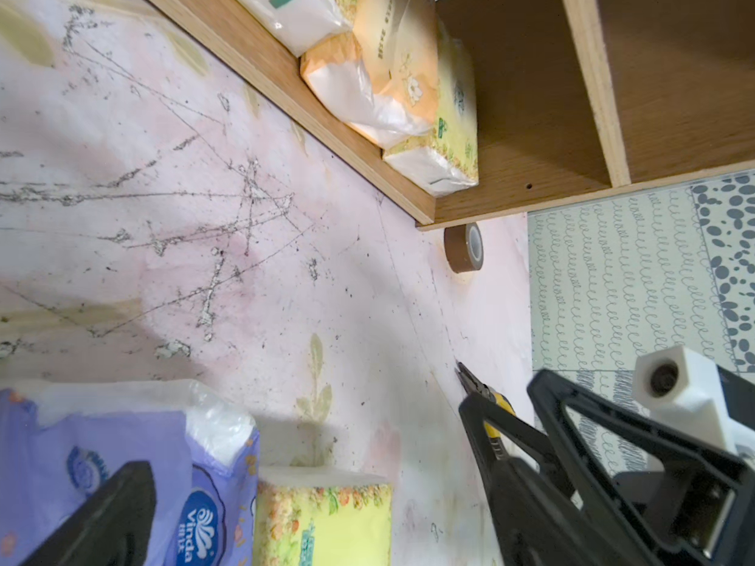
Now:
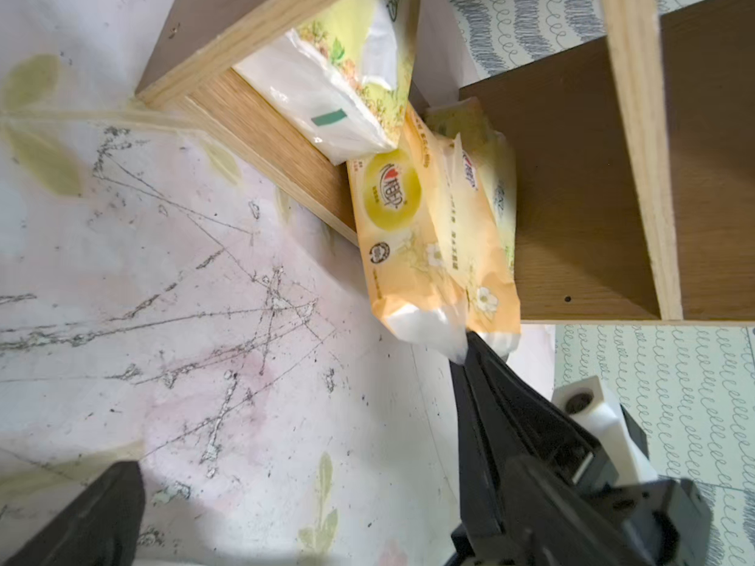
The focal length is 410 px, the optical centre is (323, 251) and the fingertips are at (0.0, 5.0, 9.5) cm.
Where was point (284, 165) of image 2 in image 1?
[247, 52]
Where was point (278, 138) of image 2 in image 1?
[238, 26]
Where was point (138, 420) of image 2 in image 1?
[134, 280]
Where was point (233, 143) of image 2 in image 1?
[196, 28]
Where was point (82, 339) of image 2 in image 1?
[72, 200]
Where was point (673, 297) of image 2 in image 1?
[620, 161]
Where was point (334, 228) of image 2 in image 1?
[304, 126]
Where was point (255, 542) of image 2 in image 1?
[256, 403]
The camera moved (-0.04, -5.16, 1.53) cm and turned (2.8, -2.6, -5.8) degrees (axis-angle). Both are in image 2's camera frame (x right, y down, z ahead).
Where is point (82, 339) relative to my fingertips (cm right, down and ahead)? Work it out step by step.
Match in image 1: (72, 200)
Lens distortion: small
Without the rotation = (72, 200) rotated by (-2.8, 2.6, 5.8) degrees = (103, 198)
Disparity in y = 198 - 339 = -141 px
Pixels from centre = 198 - 251 = -53 px
Depth = (focal length × move down - pixels from centre × move ahead) / disparity = (410 × (-5.16) - (-53) × 1.53) / (-141) = (-2115.6 - (-81.09)) / (-141) = -2034.51 / (-141) = 14.4 cm
Right of the camera ≈ -8.4 cm
Down from the camera ≈ 2.9 cm
Offset = (right, down, depth) - fingertips = (-8.4, 2.9, 14.4) - (0.0, 5.0, 9.5) = (-8.4, -2.1, 4.9) cm
Between the fingers? no
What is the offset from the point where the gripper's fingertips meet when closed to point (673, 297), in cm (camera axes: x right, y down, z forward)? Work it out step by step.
Match in image 1: (620, 161)
Lens distortion: small, but non-square pixels can throw off triangulation
Depth by eye ≈ 24.7 cm
Right of the camera ≈ 21.2 cm
Down from the camera ≈ 2.6 cm
Offset = (right, down, depth) - fingertips = (21.2, 2.6, 24.7) - (0.0, 5.0, 9.5) = (21.2, -2.4, 15.2) cm
Between the fingers? no
